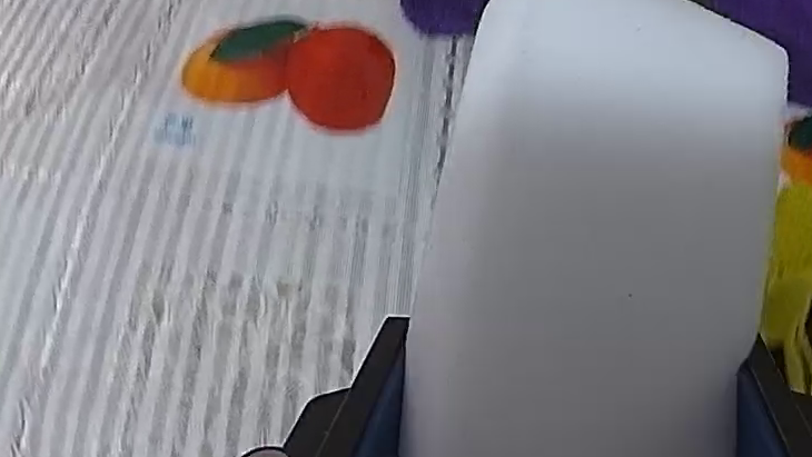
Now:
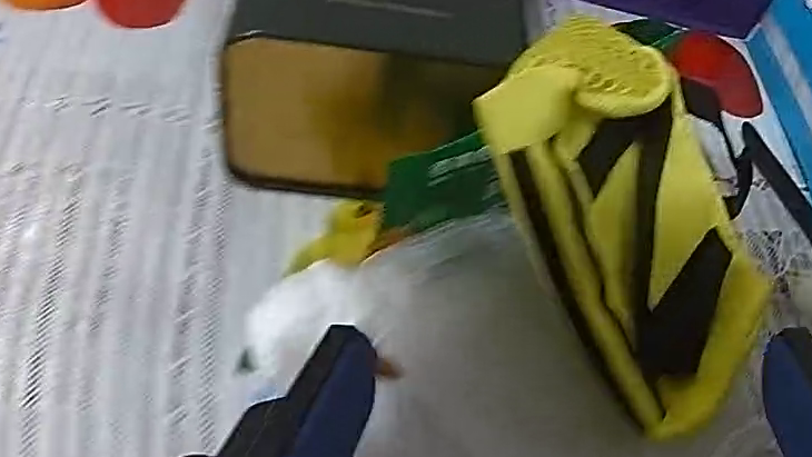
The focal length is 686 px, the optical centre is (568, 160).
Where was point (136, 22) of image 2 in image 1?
[338, 124]
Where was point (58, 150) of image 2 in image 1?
[277, 266]
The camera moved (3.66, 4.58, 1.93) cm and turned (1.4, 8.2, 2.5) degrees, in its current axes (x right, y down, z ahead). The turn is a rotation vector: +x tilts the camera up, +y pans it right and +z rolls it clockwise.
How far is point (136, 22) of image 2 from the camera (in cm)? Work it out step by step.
Match in image 1: (338, 124)
Lens distortion: too large to triangulate
Depth by eye ≈ 20.3 cm
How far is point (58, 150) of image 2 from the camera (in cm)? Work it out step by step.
Match in image 1: (277, 266)
Lens distortion: too large to triangulate
Depth by eye ≈ 16.5 cm
